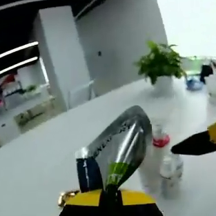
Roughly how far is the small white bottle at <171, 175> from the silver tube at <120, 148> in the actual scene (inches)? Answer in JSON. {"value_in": 7.5}
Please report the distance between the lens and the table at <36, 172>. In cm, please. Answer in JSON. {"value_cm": 49.7}
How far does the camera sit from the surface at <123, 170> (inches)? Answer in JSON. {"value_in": 4.1}
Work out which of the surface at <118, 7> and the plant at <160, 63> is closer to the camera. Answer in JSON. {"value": "plant at <160, 63>"}
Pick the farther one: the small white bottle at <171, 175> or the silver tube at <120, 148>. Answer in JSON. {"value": "small white bottle"}
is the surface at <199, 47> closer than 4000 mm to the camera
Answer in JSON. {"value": true}
